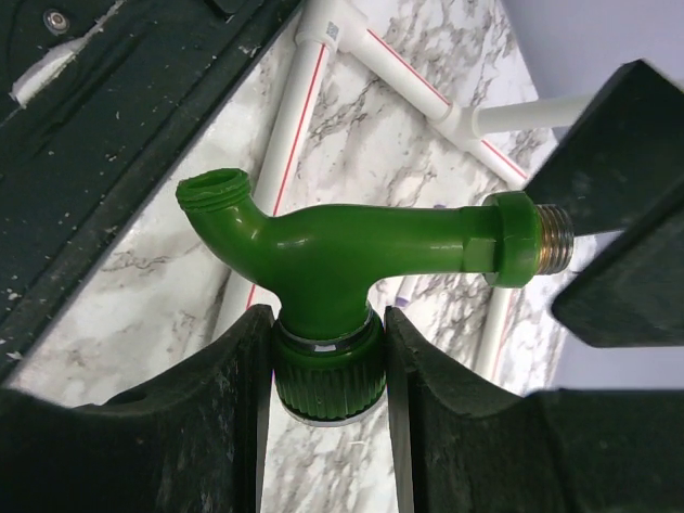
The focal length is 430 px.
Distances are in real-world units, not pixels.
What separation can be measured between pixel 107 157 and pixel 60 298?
9.0 cm

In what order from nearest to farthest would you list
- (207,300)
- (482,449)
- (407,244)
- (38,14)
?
1. (482,449)
2. (407,244)
3. (38,14)
4. (207,300)

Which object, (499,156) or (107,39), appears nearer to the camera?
(107,39)

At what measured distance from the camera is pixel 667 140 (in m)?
0.15

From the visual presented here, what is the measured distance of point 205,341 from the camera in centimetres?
31.5

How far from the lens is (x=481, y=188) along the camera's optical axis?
538 mm

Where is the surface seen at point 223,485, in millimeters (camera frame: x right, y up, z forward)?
(-22, -42, 77)

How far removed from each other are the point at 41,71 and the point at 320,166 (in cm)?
20.1

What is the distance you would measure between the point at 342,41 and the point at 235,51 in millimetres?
86

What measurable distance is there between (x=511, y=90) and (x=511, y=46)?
0.06m

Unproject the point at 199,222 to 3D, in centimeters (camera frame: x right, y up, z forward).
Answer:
(-3.7, 0.9, 11.1)

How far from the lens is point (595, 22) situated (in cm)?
54.5

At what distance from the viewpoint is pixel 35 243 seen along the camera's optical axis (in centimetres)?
24.3

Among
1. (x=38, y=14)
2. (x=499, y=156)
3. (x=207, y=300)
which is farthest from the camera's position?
(x=499, y=156)

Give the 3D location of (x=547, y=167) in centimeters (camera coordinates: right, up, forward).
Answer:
(7.8, 3.4, 16.0)

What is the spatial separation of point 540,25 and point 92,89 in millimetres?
579

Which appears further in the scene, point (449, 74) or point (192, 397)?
point (449, 74)

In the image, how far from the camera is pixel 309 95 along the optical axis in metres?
0.32

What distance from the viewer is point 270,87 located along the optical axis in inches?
13.04

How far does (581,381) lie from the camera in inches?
28.91

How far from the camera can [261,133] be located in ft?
1.08

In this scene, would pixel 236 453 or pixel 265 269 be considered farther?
pixel 265 269

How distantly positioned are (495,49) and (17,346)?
570 mm
